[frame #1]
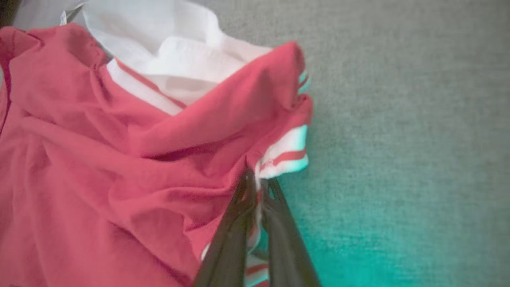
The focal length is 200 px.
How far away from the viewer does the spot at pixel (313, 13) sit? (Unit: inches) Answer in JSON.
{"estimate_in": 4.3}
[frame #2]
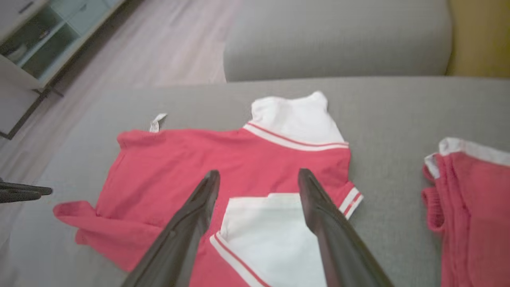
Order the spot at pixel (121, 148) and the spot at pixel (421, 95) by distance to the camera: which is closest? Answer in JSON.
{"estimate": "spot at pixel (421, 95)"}
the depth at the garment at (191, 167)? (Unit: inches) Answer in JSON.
{"estimate_in": 12.9}
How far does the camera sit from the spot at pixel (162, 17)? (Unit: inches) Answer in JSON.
{"estimate_in": 68.9}
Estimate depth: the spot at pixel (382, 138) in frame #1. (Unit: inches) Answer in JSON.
{"estimate_in": 3.5}
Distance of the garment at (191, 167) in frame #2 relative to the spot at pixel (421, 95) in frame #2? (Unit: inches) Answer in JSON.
{"estimate_in": 14.9}
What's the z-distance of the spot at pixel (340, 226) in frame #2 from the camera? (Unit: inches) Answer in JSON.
{"estimate_in": 2.8}
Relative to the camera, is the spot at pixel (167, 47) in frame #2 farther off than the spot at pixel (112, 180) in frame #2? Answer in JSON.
{"estimate": true}
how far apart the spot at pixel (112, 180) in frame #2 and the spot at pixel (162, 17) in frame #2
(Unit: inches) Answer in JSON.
{"estimate_in": 78.9}
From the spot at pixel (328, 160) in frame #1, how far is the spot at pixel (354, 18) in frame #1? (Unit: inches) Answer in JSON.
{"estimate_in": 3.1}
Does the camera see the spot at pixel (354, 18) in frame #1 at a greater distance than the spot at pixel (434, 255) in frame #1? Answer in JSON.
{"estimate": true}
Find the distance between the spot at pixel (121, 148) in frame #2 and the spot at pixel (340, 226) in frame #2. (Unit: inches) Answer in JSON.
{"estimate_in": 18.2}
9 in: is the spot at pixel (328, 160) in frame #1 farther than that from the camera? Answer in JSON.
{"estimate": false}
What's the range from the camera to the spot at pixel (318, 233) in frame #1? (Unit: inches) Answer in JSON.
{"estimate_in": 3.6}
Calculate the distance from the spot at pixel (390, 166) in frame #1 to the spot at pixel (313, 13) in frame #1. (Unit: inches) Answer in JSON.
{"estimate_in": 3.7}
